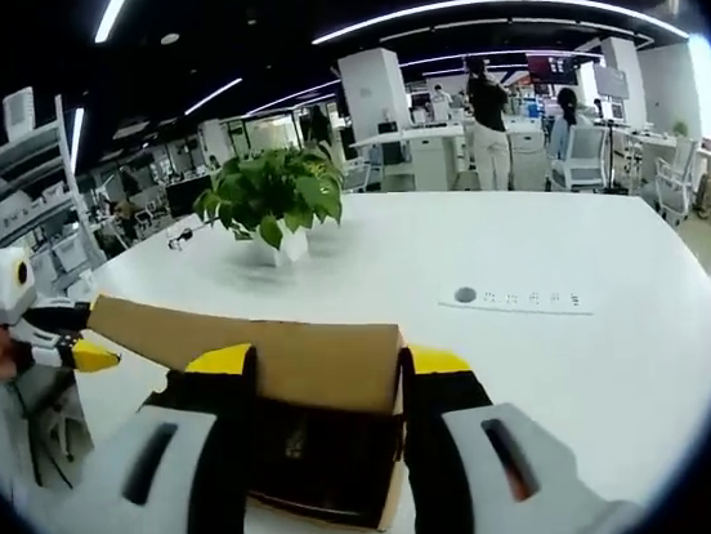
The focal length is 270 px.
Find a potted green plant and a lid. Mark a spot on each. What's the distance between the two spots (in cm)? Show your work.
Potted green plant: pixel (274, 203), depth ~ 58.7 cm
Lid: pixel (302, 364), depth ~ 10.3 cm
Offset across the image ~ 15.5 cm
Depth offset = 58.7 - 10.3 = 48.4 cm
Total distance = sqrt(offset across the image**2 + depth offset**2) = sqrt(15.5**2 + 48.4**2) = 50.8 cm
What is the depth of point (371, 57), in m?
4.540
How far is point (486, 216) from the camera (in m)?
0.662
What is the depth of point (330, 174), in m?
0.637
